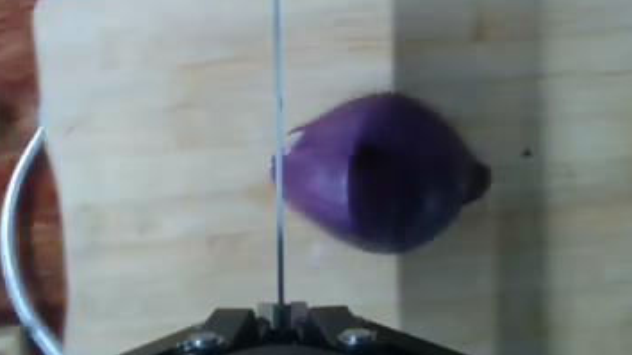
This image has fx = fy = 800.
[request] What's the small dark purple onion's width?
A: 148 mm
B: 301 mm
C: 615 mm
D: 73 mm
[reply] D
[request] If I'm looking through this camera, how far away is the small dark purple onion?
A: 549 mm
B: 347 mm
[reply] B
